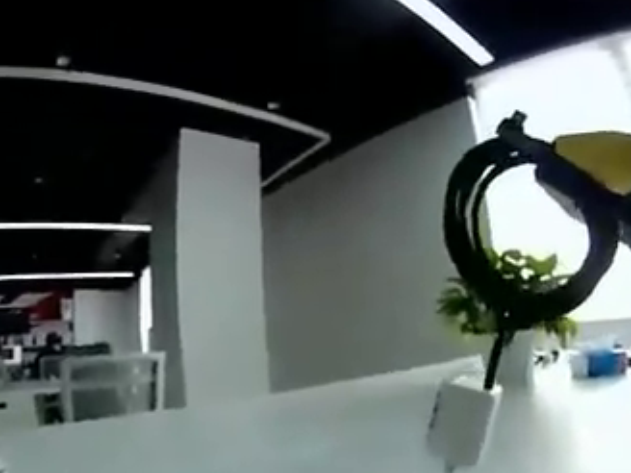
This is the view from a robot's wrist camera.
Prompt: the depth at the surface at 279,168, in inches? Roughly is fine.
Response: 156

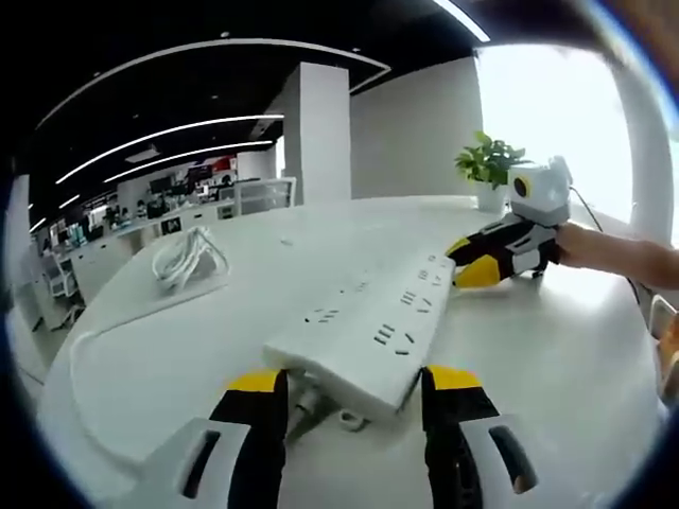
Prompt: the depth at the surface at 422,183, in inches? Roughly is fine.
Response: 104

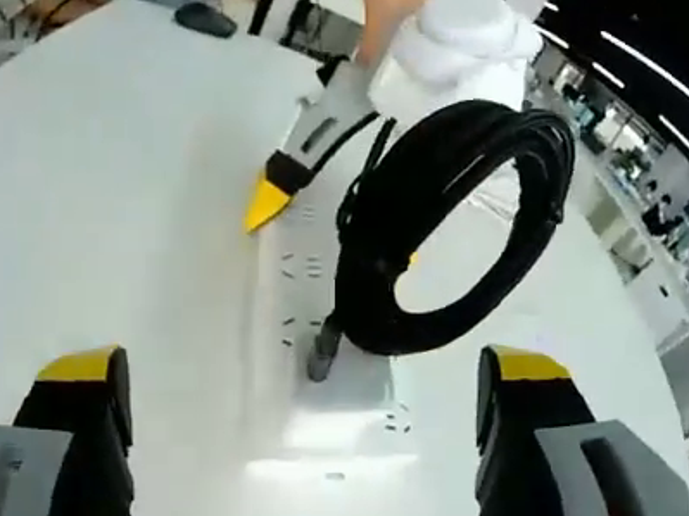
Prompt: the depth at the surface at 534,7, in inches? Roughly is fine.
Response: 131

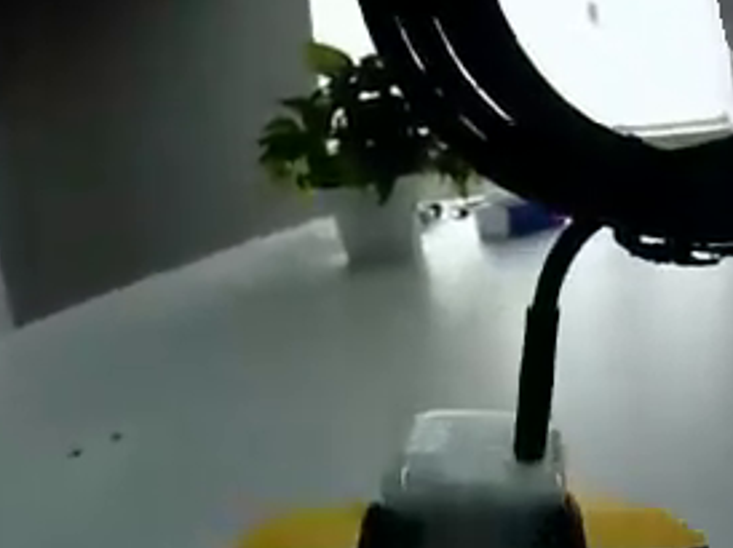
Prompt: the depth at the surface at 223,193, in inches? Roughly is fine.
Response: 101

